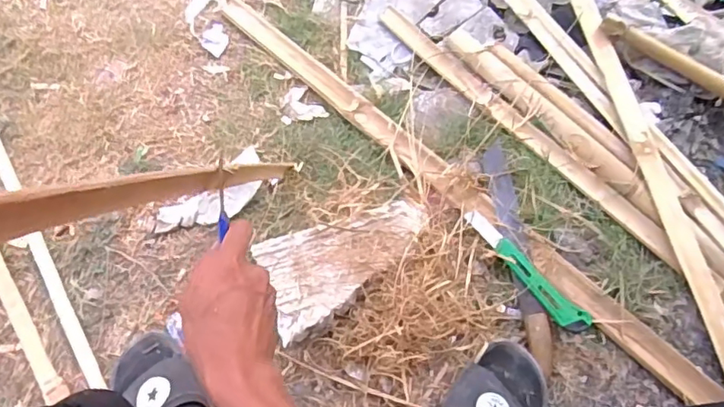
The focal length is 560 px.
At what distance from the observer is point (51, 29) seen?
0.925m

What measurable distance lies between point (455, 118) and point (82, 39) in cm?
62.0

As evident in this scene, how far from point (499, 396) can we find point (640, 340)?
198 mm

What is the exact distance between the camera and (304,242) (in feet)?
2.295

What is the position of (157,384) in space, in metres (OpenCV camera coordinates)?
(-0.240, 0.212, 0.653)

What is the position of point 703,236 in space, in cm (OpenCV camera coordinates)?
(42.7, 4.1, 69.8)

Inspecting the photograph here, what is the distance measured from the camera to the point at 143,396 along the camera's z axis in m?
0.648

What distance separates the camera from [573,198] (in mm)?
751

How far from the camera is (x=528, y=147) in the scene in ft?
2.455

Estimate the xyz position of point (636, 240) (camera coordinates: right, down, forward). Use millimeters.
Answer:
(354, 48, 722)

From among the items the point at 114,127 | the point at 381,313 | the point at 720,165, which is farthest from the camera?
the point at 114,127

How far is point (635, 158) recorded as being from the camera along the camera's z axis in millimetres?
746

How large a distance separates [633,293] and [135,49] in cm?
81.6

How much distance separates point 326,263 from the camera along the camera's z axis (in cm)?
68.9

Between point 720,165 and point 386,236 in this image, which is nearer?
point 386,236

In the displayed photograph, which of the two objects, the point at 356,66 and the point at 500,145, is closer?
the point at 500,145

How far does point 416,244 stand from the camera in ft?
2.261

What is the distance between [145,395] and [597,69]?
0.738 meters

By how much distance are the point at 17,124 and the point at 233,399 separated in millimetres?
707

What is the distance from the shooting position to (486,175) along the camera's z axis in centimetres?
74.3

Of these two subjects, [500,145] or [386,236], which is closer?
[386,236]

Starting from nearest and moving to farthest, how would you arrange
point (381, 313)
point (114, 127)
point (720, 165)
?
point (381, 313) → point (720, 165) → point (114, 127)

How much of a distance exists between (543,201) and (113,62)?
693mm
